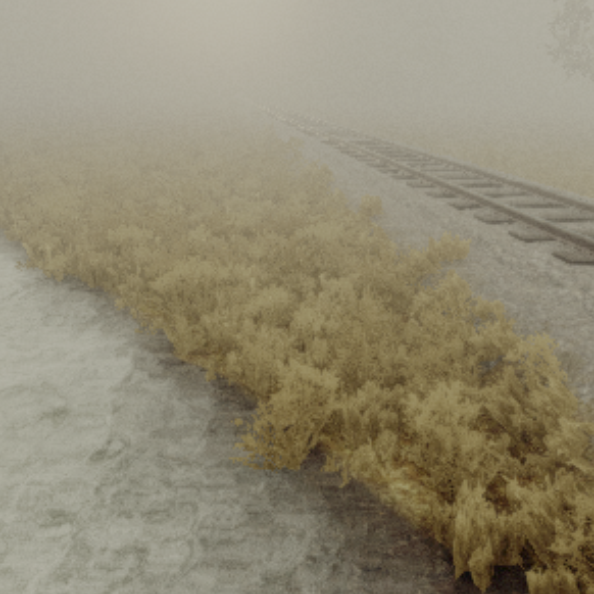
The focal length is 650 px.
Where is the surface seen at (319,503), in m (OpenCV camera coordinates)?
(0.17, 1.39, 4.67)

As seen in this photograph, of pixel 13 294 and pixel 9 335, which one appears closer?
pixel 9 335

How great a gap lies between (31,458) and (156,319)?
8.35 feet

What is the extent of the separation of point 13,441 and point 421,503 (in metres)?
3.40

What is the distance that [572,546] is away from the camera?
3.60 metres

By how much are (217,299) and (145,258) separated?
1.69m

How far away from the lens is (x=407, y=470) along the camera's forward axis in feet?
16.2

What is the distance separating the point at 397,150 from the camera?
20676mm

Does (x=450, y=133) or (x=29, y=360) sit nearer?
(x=29, y=360)

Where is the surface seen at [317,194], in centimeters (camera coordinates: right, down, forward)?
(43, -210, 1294)

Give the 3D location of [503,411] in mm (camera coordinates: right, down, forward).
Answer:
(1605, 858, 5096)

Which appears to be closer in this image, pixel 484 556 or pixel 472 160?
pixel 484 556

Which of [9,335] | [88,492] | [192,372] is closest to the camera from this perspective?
[88,492]

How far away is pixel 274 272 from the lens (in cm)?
846

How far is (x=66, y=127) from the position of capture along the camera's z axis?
31.8 metres

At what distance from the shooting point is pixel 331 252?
29.3ft

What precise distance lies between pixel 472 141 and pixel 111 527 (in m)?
26.3

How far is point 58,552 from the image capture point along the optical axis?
4418 mm

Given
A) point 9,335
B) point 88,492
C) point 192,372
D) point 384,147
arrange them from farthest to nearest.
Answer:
point 384,147, point 9,335, point 192,372, point 88,492

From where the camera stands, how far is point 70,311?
8.43 meters

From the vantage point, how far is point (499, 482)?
478 centimetres

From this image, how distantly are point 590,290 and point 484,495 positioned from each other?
11.0 ft
